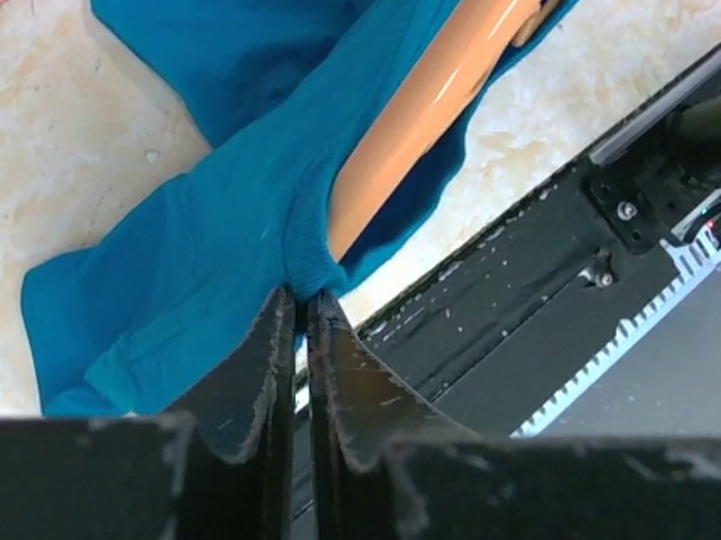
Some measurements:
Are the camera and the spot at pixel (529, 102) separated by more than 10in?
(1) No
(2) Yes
2
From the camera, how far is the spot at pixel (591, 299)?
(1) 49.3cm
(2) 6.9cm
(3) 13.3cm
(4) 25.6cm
1
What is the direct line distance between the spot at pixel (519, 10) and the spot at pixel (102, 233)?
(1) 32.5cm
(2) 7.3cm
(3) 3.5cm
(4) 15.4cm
1
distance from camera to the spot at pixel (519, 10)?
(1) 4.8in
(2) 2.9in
1
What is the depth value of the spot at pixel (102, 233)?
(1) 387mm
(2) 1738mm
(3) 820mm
1
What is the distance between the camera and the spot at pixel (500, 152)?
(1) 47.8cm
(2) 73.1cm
1
